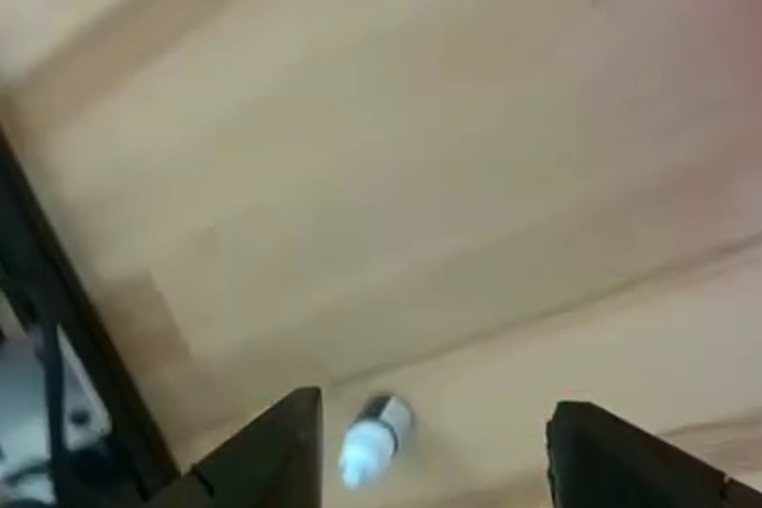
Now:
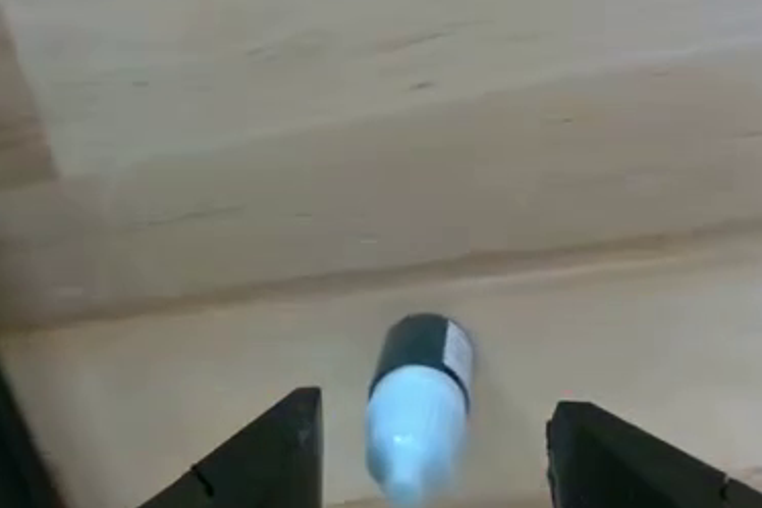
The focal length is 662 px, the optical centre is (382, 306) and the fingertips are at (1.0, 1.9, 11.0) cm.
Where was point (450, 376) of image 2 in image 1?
[387, 427]
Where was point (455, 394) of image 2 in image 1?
[390, 440]
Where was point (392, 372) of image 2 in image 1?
[353, 427]
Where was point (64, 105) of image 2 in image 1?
[189, 321]
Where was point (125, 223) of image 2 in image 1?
[226, 374]
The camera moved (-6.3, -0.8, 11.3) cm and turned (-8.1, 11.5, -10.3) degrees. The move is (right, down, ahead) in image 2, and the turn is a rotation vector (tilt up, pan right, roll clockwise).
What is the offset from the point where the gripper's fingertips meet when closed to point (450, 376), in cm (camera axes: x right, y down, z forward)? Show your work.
In image 1: (387, 427)
Lens distortion: small
Without the rotation = (387, 427) rotated by (8.1, -11.5, 10.3) degrees = (240, 321)
Disparity in x = 240 - 450 = -210 px
Pixels from centre = 240 - 382 = -142 px
Depth = (focal length * move right - pixels from centre * move ahead) / disparity = (662 * (-6.3) - (-142) * 11.3) / (-210) = (-4170.6 - (-1604.6)) / (-210) = -2566 / (-210) = 12.2 cm
Right of the camera = (x - centre x) * depth / focal length = (450 - 382) * 12.2 / 662 = 1.3 cm
Down from the camera = (y - centre y) * depth / focal length = (376 - 306) * 12.2 / 662 = 1.3 cm
Offset = (right, down, depth) - fingertips = (1.3, 1.3, 12.2) - (1.0, 1.9, 11.0) = (0.3, -0.6, 1.2) cm
Between the fingers? maybe
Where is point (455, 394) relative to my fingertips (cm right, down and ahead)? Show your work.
In image 1: (390, 440)
Lens distortion: small
Without the rotation = (390, 440) rotated by (8.1, -11.5, 10.3) degrees = (241, 334)
Disparity in x = 241 - 455 = -214 px
Pixels from centre = 241 - 382 = -141 px
Depth = (focal length * move right - pixels from centre * move ahead) / disparity = (662 * (-6.3) - (-141) * 11.3) / (-214) = (-4170.6 - (-1593.3)) / (-214) = -2577.3 / (-214) = 12.0 cm
Right of the camera = (x - centre x) * depth / focal length = (455 - 382) * 12.0 / 662 = 1.3 cm
Down from the camera = (y - centre y) * depth / focal length = (394 - 306) * 12.0 / 662 = 1.6 cm
Offset = (right, down, depth) - fingertips = (1.3, 1.6, 12.0) - (1.0, 1.9, 11.0) = (0.3, -0.3, 1.0) cm
Between the fingers? maybe
